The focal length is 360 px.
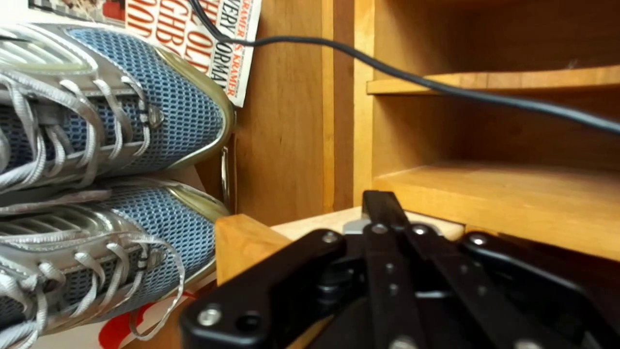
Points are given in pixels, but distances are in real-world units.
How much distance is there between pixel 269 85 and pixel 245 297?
31.4 cm

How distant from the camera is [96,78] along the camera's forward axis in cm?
20.0

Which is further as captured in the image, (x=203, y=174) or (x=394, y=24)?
(x=203, y=174)

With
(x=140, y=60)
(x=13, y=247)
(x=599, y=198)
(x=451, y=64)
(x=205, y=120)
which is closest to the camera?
(x=13, y=247)

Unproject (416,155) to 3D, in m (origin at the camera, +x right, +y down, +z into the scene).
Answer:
(0.085, -0.016, 0.291)

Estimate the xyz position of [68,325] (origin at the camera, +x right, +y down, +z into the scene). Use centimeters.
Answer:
(-14.6, 8.9, 21.3)

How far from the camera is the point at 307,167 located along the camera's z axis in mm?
425

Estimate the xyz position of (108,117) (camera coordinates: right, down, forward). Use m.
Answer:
(-0.119, -0.034, 0.207)

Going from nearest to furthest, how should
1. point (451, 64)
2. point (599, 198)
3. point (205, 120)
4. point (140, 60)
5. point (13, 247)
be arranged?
point (13, 247), point (599, 198), point (140, 60), point (205, 120), point (451, 64)

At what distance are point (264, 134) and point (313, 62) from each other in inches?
4.11

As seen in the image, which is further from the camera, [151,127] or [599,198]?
[151,127]

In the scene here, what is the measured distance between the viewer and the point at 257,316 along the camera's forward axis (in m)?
0.087

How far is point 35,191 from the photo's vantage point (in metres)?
0.182

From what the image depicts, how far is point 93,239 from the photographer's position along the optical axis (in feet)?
0.676

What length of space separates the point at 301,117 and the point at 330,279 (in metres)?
0.306

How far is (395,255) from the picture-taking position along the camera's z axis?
10.3 centimetres

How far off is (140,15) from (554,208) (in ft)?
0.992

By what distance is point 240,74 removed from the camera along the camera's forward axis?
0.329 metres

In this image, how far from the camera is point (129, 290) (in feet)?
0.771

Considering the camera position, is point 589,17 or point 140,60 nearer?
point 140,60

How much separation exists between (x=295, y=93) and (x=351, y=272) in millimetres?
306

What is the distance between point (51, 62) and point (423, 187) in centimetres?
22.0

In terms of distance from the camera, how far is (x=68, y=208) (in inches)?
8.22
